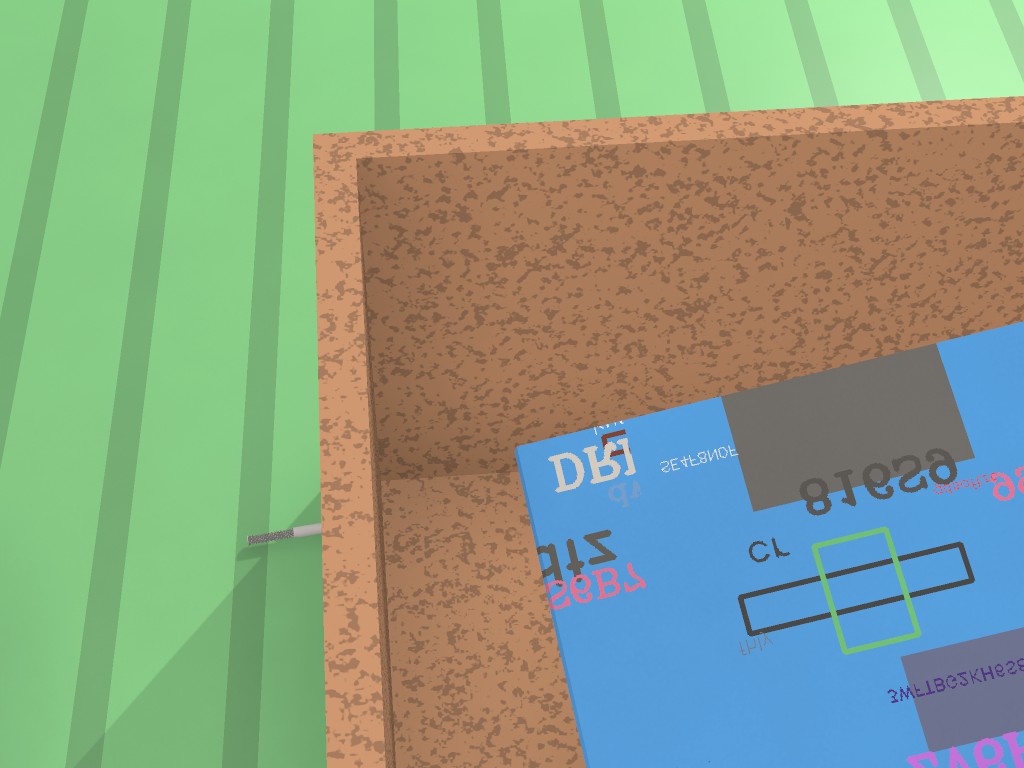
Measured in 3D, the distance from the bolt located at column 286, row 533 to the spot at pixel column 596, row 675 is 6 inches.
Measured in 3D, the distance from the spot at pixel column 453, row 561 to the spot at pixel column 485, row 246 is 4 inches.
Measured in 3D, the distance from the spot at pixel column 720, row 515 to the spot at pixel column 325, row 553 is 3 inches.
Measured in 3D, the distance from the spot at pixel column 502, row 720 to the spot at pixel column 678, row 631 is 4 inches.
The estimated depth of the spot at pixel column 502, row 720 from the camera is 17 inches.
